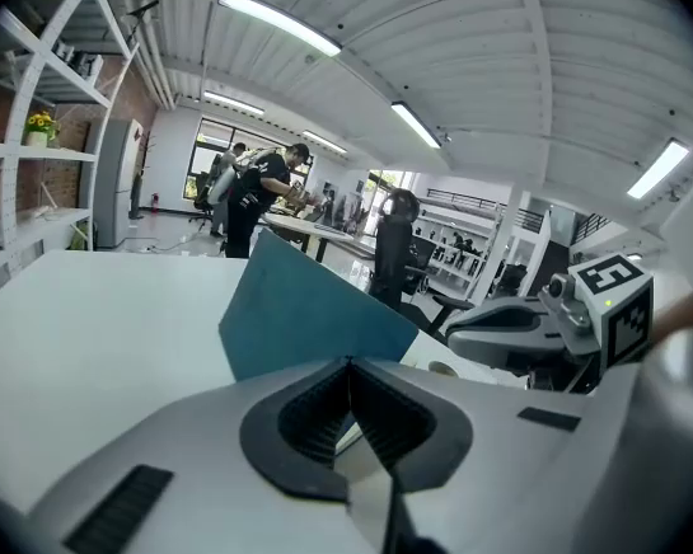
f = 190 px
- How much farther than the point at <420, 128> is the point at <289, 108> from the camera?
[A] 1.27m
[B] 5.40m
[C] 2.62m
[D] 0.62m
- [D] 0.62m
- Can you estimate how far the point at <406, 128> is from the point at <420, 128>?
[A] 0.90m
[B] 1.72m
- [A] 0.90m
- Distance of the point at <216, 366> from the lens?
[A] 0.19m
[B] 0.39m
[C] 0.81m
[D] 0.09m
- [A] 0.19m
- More than 2m between the camera and the point at <406, 128>?
[A] No
[B] Yes
- [B] Yes
- Of the point at <422, 116> and the point at <209, 292>, which one is farther from the camera?
[A] the point at <422, 116>
[B] the point at <209, 292>
- [A] the point at <422, 116>
